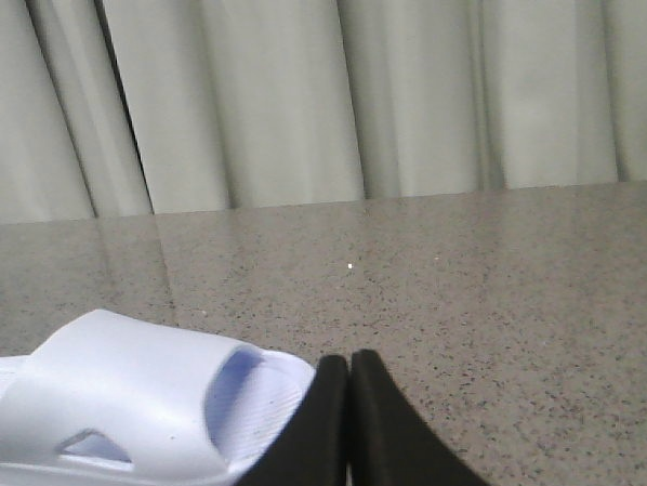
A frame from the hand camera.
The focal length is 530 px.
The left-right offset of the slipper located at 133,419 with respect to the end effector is 8.6 cm left.
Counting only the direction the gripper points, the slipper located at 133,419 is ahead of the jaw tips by 7.8 cm.
